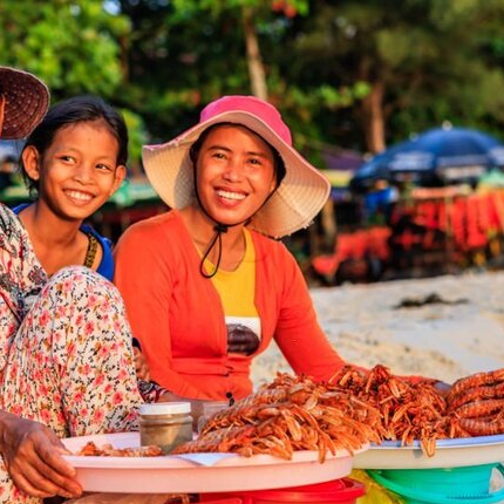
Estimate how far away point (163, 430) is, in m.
2.61
